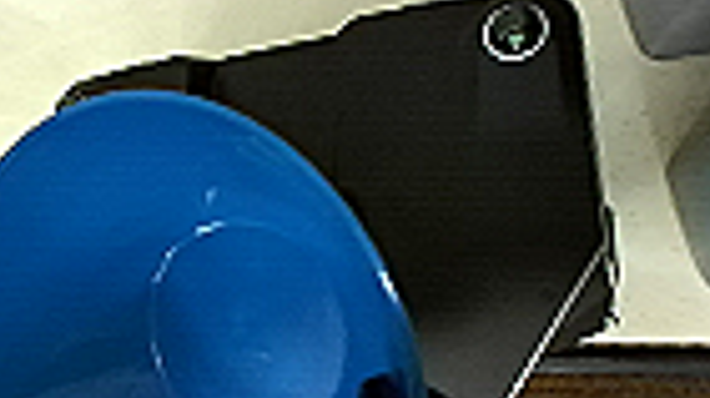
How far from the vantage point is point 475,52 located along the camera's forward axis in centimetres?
43.8

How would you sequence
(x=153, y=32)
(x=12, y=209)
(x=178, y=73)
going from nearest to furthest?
(x=12, y=209)
(x=178, y=73)
(x=153, y=32)

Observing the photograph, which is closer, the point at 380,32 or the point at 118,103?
the point at 118,103

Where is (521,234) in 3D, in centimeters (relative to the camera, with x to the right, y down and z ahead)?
(14.0, 3.0, 39.5)

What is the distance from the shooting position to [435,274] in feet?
1.340

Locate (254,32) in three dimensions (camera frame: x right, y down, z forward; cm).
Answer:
(-18.6, -30.7, 82.7)

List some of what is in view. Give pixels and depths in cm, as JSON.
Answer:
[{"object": "blue bowl", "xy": [168, 289], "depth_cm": 18.5}]

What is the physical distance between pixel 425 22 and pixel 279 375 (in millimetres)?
390

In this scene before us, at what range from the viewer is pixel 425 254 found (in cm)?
41.4

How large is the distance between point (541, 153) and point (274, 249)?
1.010 ft

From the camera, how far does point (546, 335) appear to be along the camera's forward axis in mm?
370

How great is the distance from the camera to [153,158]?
0.501 feet

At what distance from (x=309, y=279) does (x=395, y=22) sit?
1.220ft

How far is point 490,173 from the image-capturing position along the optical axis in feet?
1.356

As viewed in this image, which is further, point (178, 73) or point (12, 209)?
point (178, 73)

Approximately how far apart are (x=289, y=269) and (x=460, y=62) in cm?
33.8

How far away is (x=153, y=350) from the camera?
0.603 ft

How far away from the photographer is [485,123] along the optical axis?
0.423 metres
